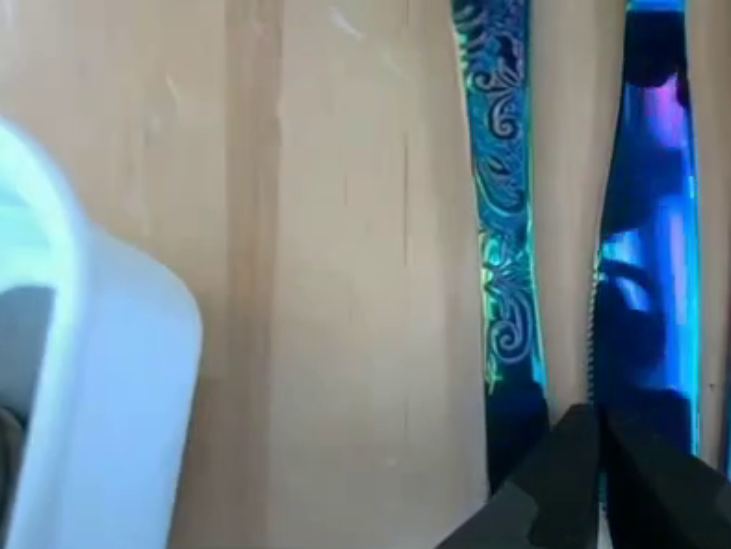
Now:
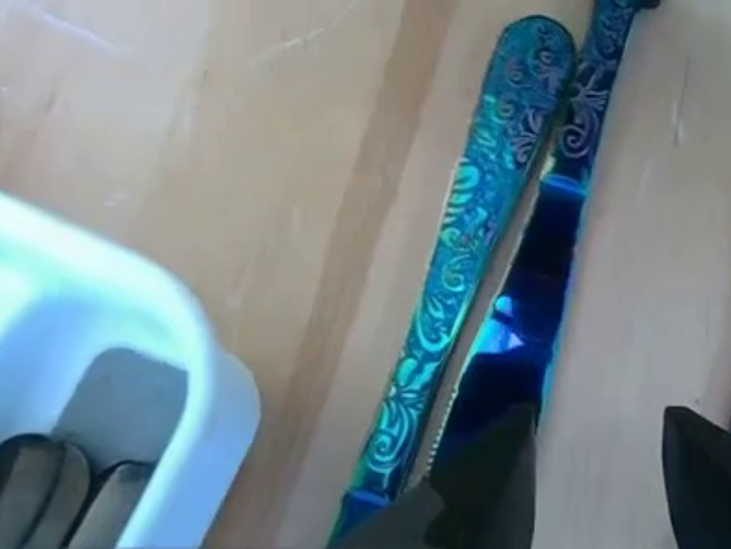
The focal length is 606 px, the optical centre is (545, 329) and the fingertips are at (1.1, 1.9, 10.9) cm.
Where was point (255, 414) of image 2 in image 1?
[193, 327]
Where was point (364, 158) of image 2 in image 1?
[237, 2]
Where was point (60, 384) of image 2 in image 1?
out of view
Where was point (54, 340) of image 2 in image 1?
out of view
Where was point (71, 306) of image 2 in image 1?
out of view
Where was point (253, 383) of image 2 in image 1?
[186, 292]
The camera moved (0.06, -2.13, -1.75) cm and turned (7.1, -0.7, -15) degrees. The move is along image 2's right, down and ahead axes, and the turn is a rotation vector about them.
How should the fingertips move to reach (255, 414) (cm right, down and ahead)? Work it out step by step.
Match in image 1: (193, 327)
Lens distortion: small
Corrected for the turn = (193, 327) rotated by (-7.1, 0.7, 15) degrees = (206, 312)
Disparity in y = 312 - 414 = -102 px
Pixels from centre = 312 - 329 = -17 px
Depth = (focal length · move down - pixels from centre · move ahead) / disparity = (606 · (-2.13) - (-17) · (-1.75)) / (-102) = (-1290.78 - 29.75) / (-102) = -1320.53 / (-102) = 12.9 cm
Right of the camera = (x - centre x) · depth / focal length = (255 - 545) · 12.9 / 606 = -6.2 cm
Down from the camera = (y - centre y) · depth / focal length = (414 - 329) · 12.9 / 606 = 1.8 cm
Offset = (right, down, depth) - fingertips = (-6.2, 1.8, 12.9) - (1.1, 1.9, 10.9) = (-7.3, -0.1, 2.0) cm
Would closing now pinch that exact spot? no
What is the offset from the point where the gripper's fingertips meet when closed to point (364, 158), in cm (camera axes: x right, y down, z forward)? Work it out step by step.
Match in image 1: (237, 2)
Lens distortion: small
Corrected for the turn = (237, 2) rotated by (-7.1, 0.7, 15) degrees = (344, 33)
Disparity in y = 33 - 158 = -125 px
Pixels from centre = 33 - 329 = -296 px
Depth = (focal length · move down - pixels from centre · move ahead) / disparity = (606 · (-2.13) - (-296) · (-1.75)) / (-125) = (-1290.78 - 518) / (-125) = -1808.78 / (-125) = 14.5 cm
Right of the camera = (x - centre x) · depth / focal length = (364 - 545) · 14.5 / 606 = -4.3 cm
Down from the camera = (y - centre y) · depth / focal length = (158 - 329) · 14.5 / 606 = -4.1 cm
Offset = (right, down, depth) - fingertips = (-4.3, -4.1, 14.5) - (1.1, 1.9, 10.9) = (-5.4, -6.0, 3.6) cm
Would closing now pinch that exact spot? no
